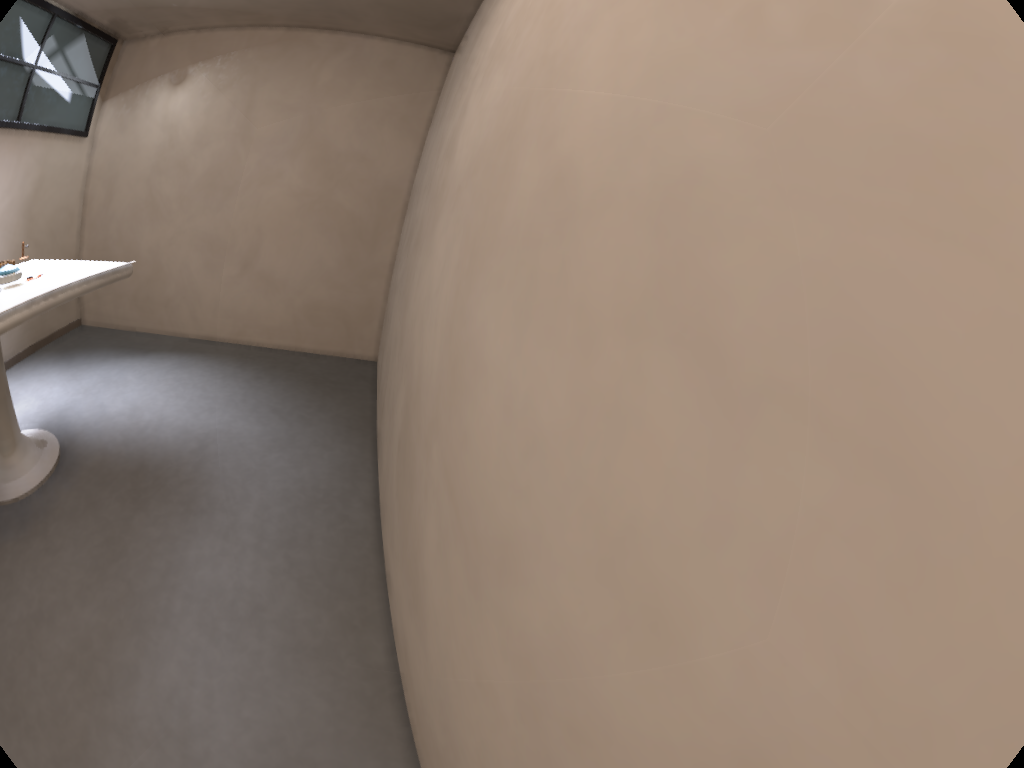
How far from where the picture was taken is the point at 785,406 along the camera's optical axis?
9.4cm

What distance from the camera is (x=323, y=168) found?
1956mm

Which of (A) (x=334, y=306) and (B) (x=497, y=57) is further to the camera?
(A) (x=334, y=306)

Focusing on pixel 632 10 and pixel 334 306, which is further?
pixel 334 306

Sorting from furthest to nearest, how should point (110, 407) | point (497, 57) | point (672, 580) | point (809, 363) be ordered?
point (110, 407) > point (497, 57) > point (672, 580) > point (809, 363)

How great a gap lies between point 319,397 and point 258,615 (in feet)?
4.503

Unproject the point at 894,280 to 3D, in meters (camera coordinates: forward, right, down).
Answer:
(0.060, 0.102, -0.027)

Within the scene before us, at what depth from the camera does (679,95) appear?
0.449 feet

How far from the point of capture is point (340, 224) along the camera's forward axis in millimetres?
2156

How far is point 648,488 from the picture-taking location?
145 mm

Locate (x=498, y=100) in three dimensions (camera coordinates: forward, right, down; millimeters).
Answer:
(466, -21, -435)

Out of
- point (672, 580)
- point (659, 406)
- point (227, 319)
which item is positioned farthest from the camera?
point (227, 319)

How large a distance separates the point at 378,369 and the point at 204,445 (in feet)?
4.070

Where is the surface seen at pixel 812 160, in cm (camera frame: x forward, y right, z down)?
(8.1, 9.9, -7.3)

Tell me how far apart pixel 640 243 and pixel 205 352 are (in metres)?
2.770

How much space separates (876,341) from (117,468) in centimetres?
187.7

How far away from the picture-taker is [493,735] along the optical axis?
0.236 m

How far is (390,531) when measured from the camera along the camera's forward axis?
963 mm

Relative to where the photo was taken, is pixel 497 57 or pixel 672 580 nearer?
pixel 672 580

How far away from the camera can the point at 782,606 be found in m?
0.079

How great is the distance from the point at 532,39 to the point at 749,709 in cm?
64.7

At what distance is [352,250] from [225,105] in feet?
4.858

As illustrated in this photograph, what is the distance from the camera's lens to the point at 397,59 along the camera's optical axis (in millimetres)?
1763
